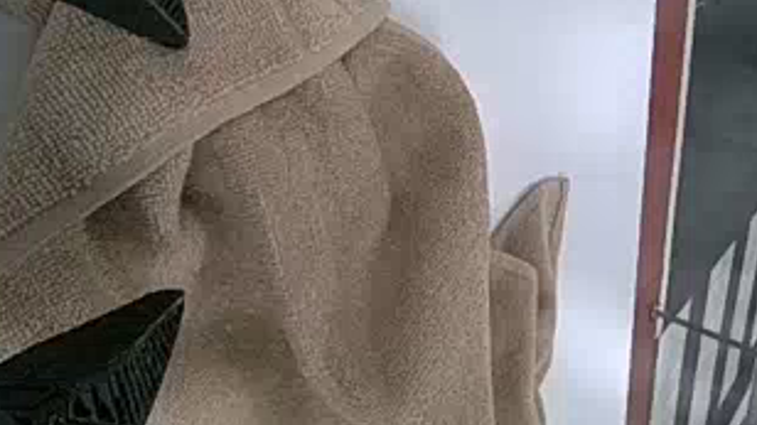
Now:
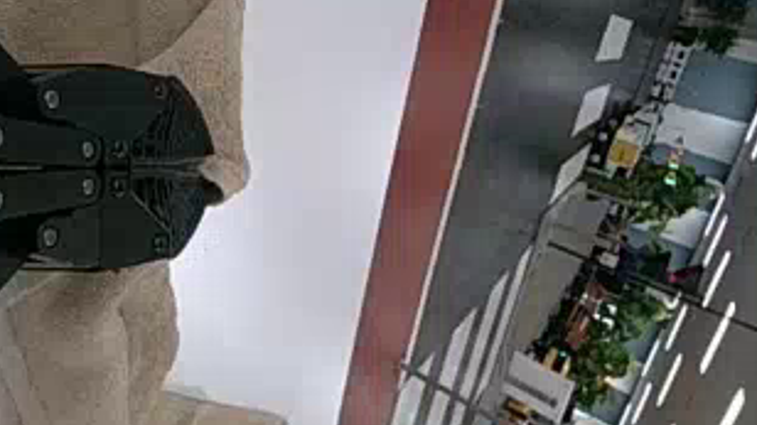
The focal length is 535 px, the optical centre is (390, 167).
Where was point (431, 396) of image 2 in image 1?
[697, 343]
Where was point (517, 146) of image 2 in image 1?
[756, 45]
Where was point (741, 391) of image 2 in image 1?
out of view
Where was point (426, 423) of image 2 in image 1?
[696, 373]
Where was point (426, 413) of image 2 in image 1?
[694, 362]
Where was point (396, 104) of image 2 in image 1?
out of view
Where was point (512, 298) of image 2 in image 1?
out of view
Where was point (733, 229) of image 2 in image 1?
out of view
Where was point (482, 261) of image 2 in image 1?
[734, 189]
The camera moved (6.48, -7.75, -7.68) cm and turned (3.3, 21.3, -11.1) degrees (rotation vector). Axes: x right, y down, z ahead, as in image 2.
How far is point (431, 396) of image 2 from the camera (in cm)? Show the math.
In image 1: (697, 343)
Lens distortion: small
Corrected for the turn = (697, 343) rotated by (-3.3, -21.3, 11.1) degrees = (438, 388)
Parallax in y = 388 − 396 = -8 px, too small to triangulate
Estimated depth ≈ 476.4 cm
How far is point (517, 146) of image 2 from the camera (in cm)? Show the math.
In image 1: (756, 45)
Lens distortion: small
Corrected for the turn = (756, 45) rotated by (-3.3, -21.3, 11.1) degrees = (524, 137)
Parallax in y = 137 − 146 = -9 px, too small to triangulate
Estimated depth ≈ 443.8 cm
